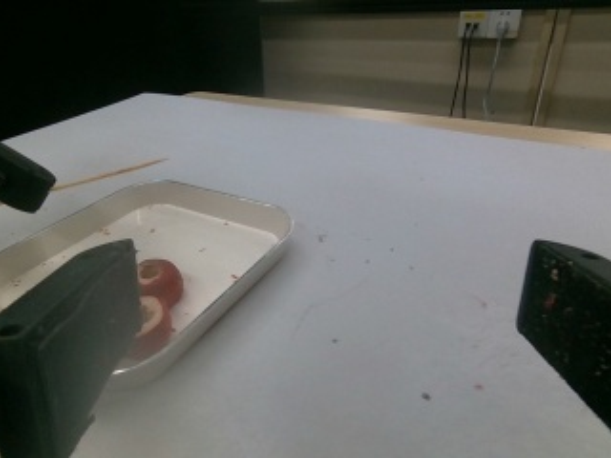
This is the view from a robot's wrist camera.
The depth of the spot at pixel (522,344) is 18.5 cm.
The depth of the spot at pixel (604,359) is 7.1 cm.
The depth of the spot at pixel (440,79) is 139.5 cm.
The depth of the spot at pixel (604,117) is 124.4 cm.
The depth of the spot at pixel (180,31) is 130.0 cm.
